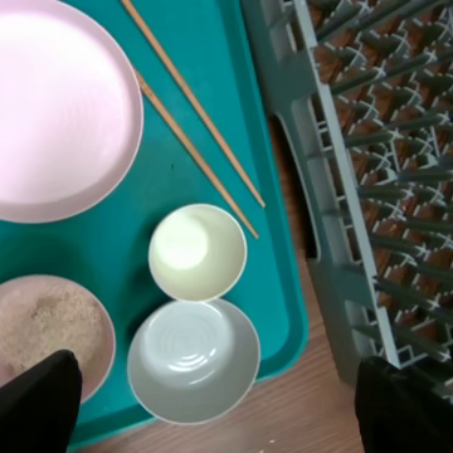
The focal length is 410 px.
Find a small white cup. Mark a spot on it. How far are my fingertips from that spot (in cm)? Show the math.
Where the fingertips would meet: pixel (216, 372), depth: about 9.5 cm
Small white cup: pixel (198, 247), depth: about 32.0 cm
Ahead = object depth - fingertip depth = 32.0 - 9.5 = 22.5 cm
Right of the fingertips: about -1.6 cm
Down from the fingertips: about -1.9 cm
Distance = sqrt(ahead^2 + right^2 + down^2) = sqrt(22.5^2 + (-1.6)^2 + (-1.9)^2) = 22.6 cm
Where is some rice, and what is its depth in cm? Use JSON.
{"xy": [49, 321], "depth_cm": 36.0}
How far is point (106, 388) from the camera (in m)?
0.392
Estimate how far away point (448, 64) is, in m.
0.436
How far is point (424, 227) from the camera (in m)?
0.423
